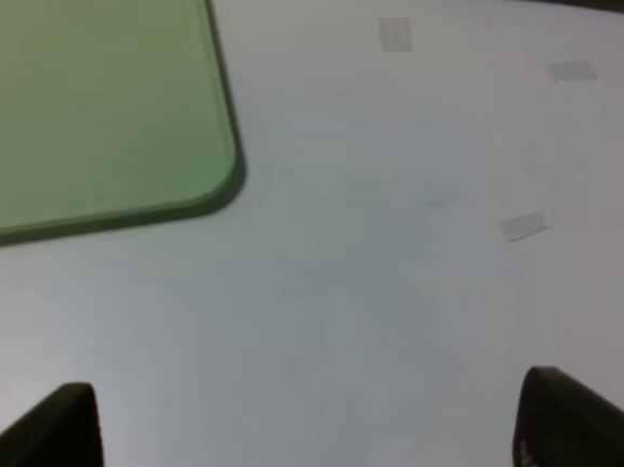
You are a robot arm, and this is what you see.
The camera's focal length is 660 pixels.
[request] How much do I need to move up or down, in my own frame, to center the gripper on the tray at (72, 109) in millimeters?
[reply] Approximately 16 mm up.
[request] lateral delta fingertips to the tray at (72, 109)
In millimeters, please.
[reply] 110 mm left, roughly.
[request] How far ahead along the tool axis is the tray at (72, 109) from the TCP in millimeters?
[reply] The tray at (72, 109) is 247 mm ahead.
